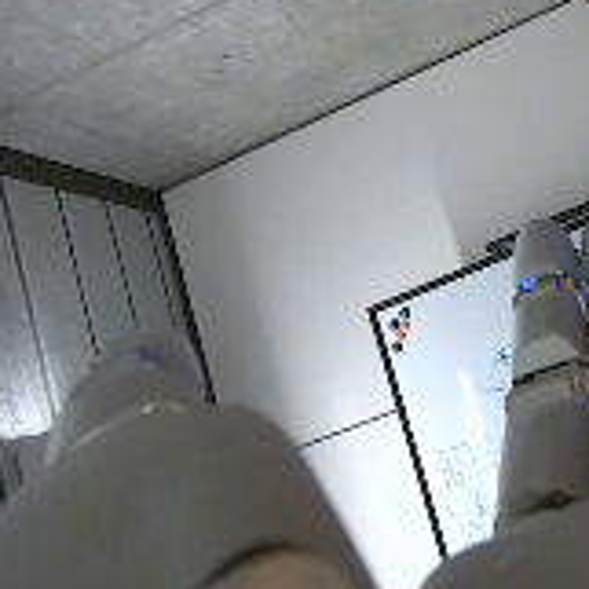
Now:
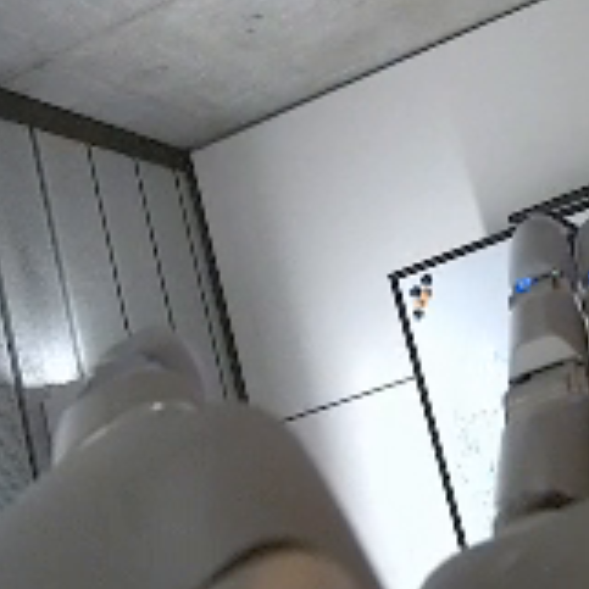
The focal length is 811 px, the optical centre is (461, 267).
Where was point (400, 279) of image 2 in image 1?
[379, 313]
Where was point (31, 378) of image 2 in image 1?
[3, 426]
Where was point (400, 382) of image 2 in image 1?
[382, 415]
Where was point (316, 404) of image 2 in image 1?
[298, 441]
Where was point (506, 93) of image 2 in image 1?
[478, 122]
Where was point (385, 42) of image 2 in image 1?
[356, 76]
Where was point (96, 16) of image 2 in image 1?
[64, 60]
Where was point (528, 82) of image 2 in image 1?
[499, 111]
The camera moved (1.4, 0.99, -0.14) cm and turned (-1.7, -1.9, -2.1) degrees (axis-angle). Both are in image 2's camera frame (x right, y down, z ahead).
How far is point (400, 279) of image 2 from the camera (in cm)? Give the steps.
Match in image 1: (379, 313)
Lens distortion: small
Corrected for the turn = (379, 313) rotated by (1.7, 1.9, 2.1) degrees = (405, 286)
Disparity in y = 286 - 279 = 7 px, too small to triangulate
Estimated depth ≈ 227.0 cm
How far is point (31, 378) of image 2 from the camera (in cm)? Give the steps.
Match in image 1: (3, 426)
Lens distortion: small, but non-square pixels can throw off triangulation
Estimated depth ≈ 184.0 cm
